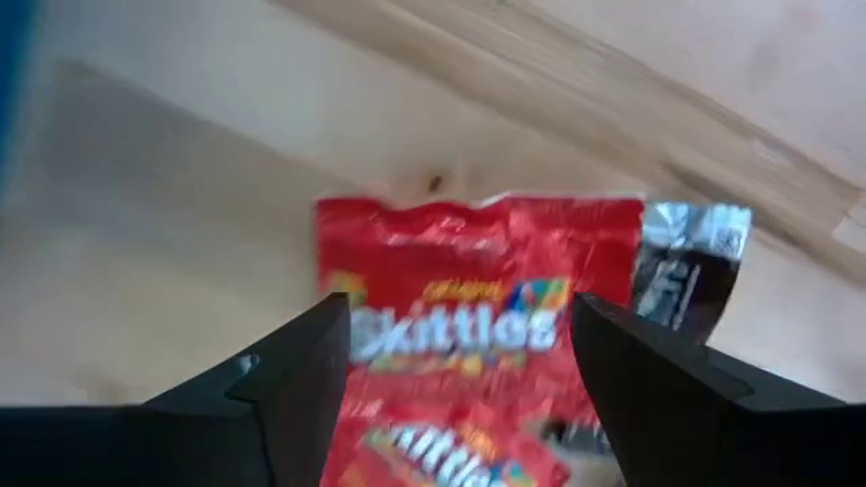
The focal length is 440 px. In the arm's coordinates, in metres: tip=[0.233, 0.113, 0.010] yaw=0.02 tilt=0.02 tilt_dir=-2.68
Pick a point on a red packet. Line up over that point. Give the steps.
Red packet: at (481, 325)
Spot straight below the gripper: (470, 292)
Gap right in the picture ≈ 0.003 m
Gap up in the picture ≈ -0.010 m
Picture right, in the arm's axes = (cos(yaw), sin(yaw)) = (cos(0.02), sin(0.02)) = (1.000, 0.020)
Picture up, in the arm's axes = (-sin(yaw), cos(yaw)) = (-0.020, 1.000)
Move = gap right × picture right + gap up × picture up = 0.003 × (1.000, 0.020) + (-0.010) × (-0.020, 1.000) = (0.003, -0.010) m
Target = tip + move = (0.233, 0.113) + (0.003, -0.010) = (0.236, 0.103) m
Distance to move = √(0.003² + (-0.010)²) = 0.010 m
Lined up before moving (within 0.02 m)? 0.010 < 0.02, so yes
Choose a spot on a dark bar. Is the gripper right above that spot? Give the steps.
Dark bar: at (690, 264)
Spot straight below the gripper: (470, 292)
Gap right in the picture ≈ 0.059 m
Gap up in the picture ≈ 0.007 m
Picture right, in the arm's axes = (cos(yaw), sin(yaw)) = (cos(0.02), sin(0.02)) = (1.000, 0.020)
Picture up, in the arm's axes = (-sin(yaw), cos(yaw)) = (-0.020, 1.000)
Move = gap right × picture right + gap up × picture up = 0.059 × (1.000, 0.020) + 0.007 × (-0.020, 1.000) = (0.059, 0.008) m
Target = tip + move = (0.233, 0.113) + (0.059, 0.008) = (0.292, 0.121) m
Distance to move = √(0.059² + 0.008²) = 0.060 m
Lined up (within 0.02 m)? 0.060 ≥ 0.02, so no
